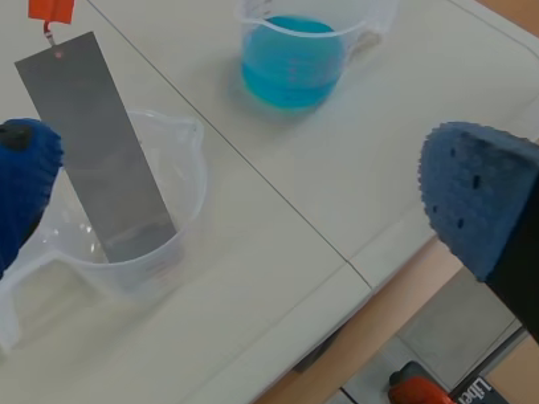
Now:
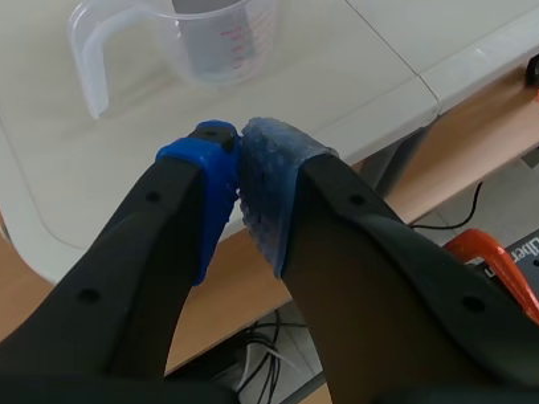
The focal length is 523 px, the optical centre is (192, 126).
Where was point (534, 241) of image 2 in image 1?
[477, 382]
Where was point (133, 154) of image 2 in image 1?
[53, 393]
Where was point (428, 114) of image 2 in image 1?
[362, 302]
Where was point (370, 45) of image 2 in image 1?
[296, 231]
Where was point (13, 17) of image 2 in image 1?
out of view
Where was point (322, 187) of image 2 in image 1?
on the gripper
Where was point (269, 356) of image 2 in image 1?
out of view
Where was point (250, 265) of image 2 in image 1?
out of view
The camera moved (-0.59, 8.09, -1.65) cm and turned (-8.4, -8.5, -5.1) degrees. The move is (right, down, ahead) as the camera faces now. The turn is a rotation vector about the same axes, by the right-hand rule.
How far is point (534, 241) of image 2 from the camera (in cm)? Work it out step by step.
In image 1: (477, 382)
Lens distortion: small
Corrected for the turn = (477, 382) rotated by (8.4, 8.5, 5.1) degrees = (542, 339)
Parallax in y = 339 - 241 = 98 px
Pixels from centre = 339 - 126 = 213 px
Depth = (focal length * move down - pixels from centre * move ahead) / parallax = (523 * 8.09 - 213 * (-1.65)) / 98 = (4231.07 - (-351.45)) / 98 = 4582.52 / 98 = 46.8 cm
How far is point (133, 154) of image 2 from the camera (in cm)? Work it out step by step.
In image 1: (53, 393)
Lens distortion: small
Corrected for the turn = (53, 393) rotated by (8.4, 8.5, 5.1) degrees = (121, 288)
Parallax in y = 288 - 154 = 134 px
Pixels from centre = 288 - 126 = 162 px
Depth = (focal length * move down - pixels from centre * move ahead) / parallax = (523 * 8.09 - 162 * (-1.65)) / 134 = (4231.07 - (-267.3)) / 134 = 4498.37 / 134 = 33.6 cm
